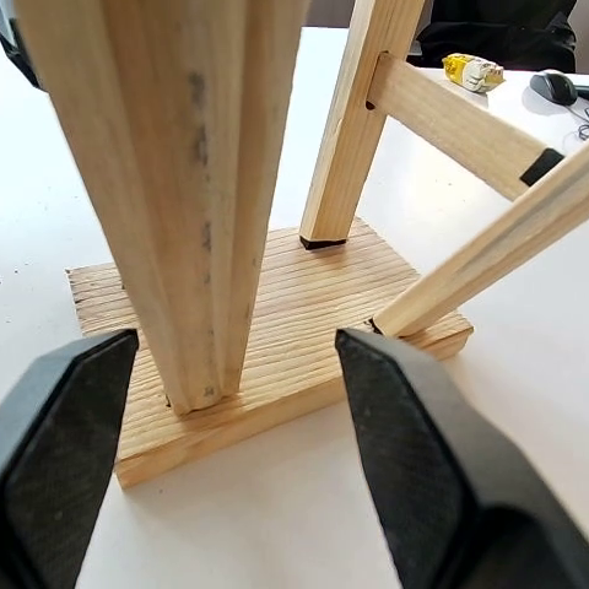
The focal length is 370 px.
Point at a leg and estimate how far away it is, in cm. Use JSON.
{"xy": [383, 23], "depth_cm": 19.0}
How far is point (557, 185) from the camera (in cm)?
13.1
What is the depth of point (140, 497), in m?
0.176
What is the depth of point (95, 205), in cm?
7.9
